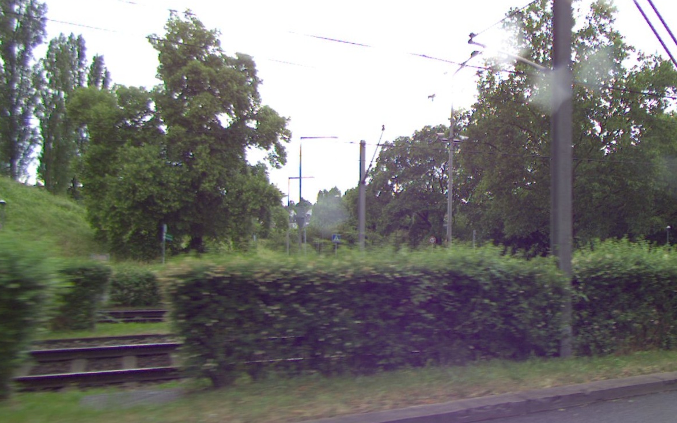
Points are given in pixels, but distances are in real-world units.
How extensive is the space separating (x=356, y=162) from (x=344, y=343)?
13498 mm

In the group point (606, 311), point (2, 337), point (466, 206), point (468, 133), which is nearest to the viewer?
point (2, 337)

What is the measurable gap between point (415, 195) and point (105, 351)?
48.4 metres

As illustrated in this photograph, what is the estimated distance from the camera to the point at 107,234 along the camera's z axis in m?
33.6

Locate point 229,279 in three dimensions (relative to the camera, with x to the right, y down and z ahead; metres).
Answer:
(-1.09, 0.67, 5.96)

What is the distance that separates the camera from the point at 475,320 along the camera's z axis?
7072 mm

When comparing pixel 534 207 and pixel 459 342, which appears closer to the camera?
pixel 459 342

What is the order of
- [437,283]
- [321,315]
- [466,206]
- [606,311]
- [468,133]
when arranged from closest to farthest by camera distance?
[321,315]
[437,283]
[606,311]
[468,133]
[466,206]

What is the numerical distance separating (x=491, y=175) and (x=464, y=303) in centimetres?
3020

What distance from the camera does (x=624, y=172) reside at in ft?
109

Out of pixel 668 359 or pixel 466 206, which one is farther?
pixel 466 206

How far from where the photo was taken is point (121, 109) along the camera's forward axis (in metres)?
36.6

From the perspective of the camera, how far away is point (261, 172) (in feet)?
117

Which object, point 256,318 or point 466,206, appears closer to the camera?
point 256,318

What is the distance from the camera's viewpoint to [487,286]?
22.8 ft

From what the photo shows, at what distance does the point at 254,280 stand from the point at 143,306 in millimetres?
10674

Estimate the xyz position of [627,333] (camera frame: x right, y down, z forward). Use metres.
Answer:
(4.22, 1.71, 7.75)

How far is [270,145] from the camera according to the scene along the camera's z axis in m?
38.3

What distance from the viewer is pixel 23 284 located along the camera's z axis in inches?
213

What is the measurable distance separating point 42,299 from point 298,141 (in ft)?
147

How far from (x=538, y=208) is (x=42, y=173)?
141 feet

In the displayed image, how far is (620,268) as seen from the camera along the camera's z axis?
7633 mm

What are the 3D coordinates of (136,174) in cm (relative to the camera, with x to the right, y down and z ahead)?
(-1068, -183, 3232)
